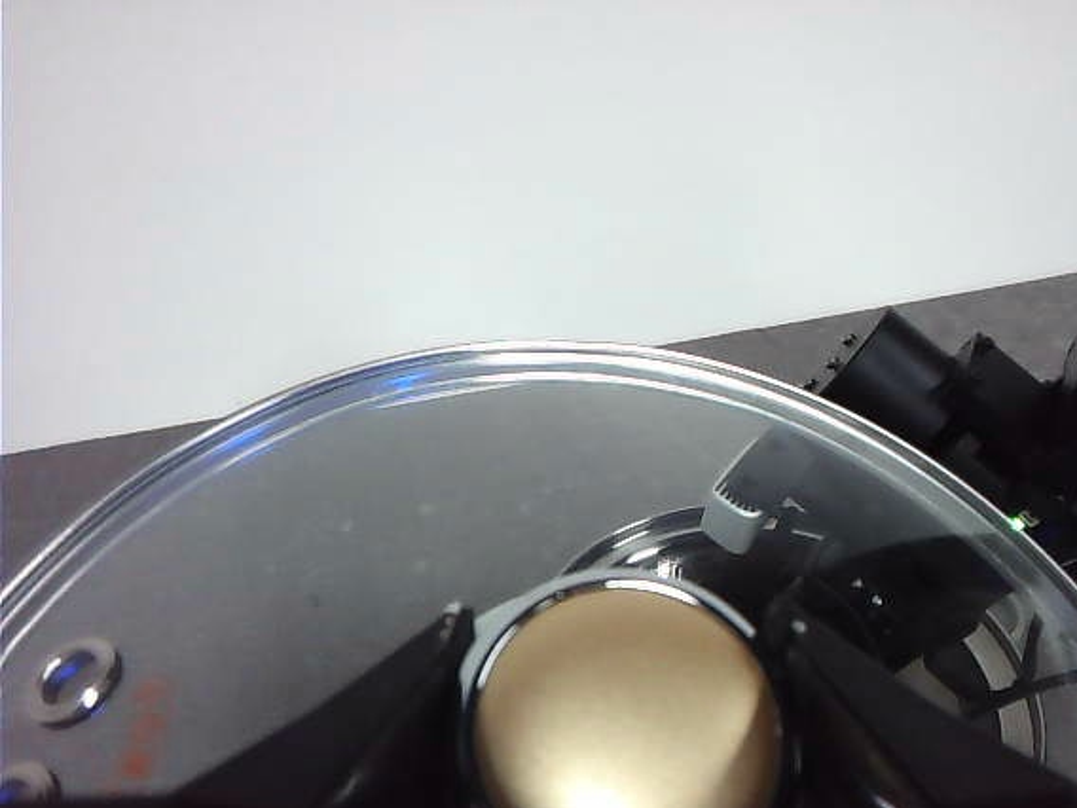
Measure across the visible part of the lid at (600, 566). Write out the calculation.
Physical span ~ 21.7 cm
Opposite edges: (22, 573), (1050, 562)
Apparent span = sqrt((1050 - 22)**2 + (573 - 562)**2) = 1028 px
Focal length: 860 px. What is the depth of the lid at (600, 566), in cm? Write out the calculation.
Depth = focal length * physical span / apparent span = 860 * 21.7 / 1028 = 18.2 cm
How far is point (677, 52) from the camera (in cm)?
76.9
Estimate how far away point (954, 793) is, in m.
0.076
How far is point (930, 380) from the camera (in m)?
0.353
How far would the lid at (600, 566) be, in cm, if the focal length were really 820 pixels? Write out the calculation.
Depth = focal length * physical span / apparent span = 820 * 21.7 / 1028 = 17.3 cm
